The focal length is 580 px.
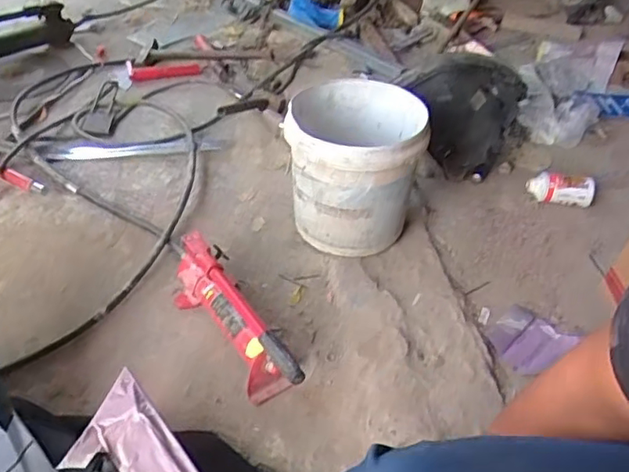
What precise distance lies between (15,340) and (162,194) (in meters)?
0.448

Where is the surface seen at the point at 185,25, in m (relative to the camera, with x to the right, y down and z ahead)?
(-0.426, -0.697, 1.930)

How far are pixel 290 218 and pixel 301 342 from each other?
1.052ft

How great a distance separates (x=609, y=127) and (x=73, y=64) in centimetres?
156.1

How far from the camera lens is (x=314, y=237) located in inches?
45.20

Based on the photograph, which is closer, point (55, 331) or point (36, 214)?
point (55, 331)

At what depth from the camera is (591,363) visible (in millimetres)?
449

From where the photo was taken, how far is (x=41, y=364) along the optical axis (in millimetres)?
949

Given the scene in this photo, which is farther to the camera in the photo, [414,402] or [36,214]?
[36,214]

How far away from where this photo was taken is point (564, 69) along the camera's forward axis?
165.9cm

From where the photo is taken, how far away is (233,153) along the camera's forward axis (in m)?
1.420

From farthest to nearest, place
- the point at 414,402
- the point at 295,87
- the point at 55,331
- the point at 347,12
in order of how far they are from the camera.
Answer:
the point at 347,12, the point at 295,87, the point at 55,331, the point at 414,402

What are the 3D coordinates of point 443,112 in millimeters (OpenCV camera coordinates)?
(271, -261, 1228)

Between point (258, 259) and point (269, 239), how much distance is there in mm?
73

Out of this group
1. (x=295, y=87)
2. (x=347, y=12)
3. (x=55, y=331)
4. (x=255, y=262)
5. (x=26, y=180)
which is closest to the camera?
(x=55, y=331)

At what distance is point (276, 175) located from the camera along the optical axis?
4.470ft

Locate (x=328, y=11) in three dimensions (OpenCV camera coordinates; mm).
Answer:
(45, -701, 1818)

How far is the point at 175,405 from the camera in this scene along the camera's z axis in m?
0.925

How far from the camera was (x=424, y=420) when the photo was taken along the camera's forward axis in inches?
35.61

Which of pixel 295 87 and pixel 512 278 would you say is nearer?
pixel 512 278

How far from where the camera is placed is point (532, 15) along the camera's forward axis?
2056mm

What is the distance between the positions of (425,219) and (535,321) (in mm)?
310

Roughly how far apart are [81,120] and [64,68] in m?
0.421
